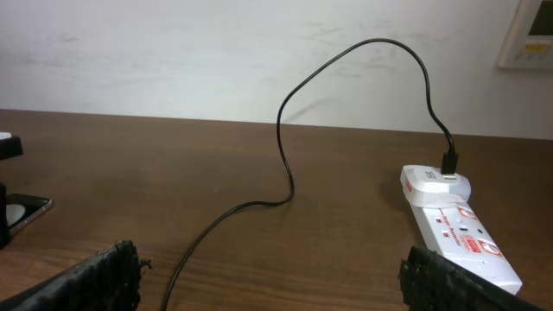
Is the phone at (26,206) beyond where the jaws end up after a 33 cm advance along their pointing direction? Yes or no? No.
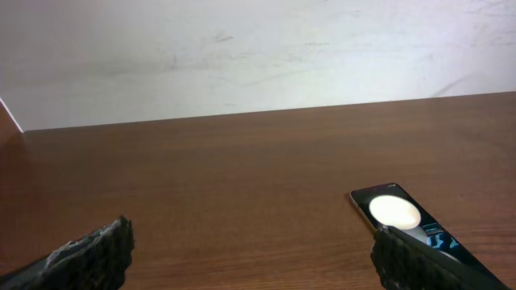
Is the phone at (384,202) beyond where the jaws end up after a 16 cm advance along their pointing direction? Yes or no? Yes.
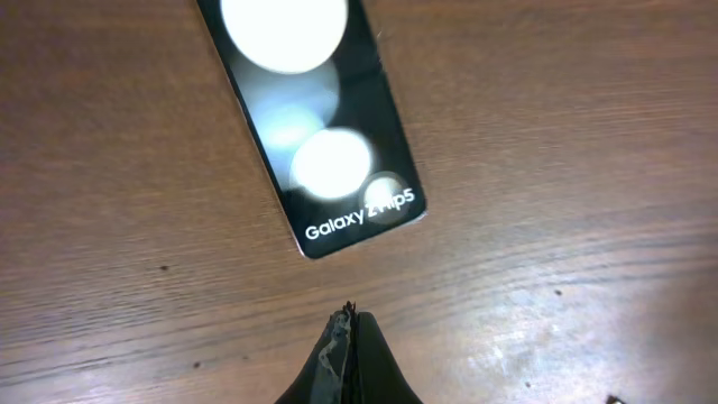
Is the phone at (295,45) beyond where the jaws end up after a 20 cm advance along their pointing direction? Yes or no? No.
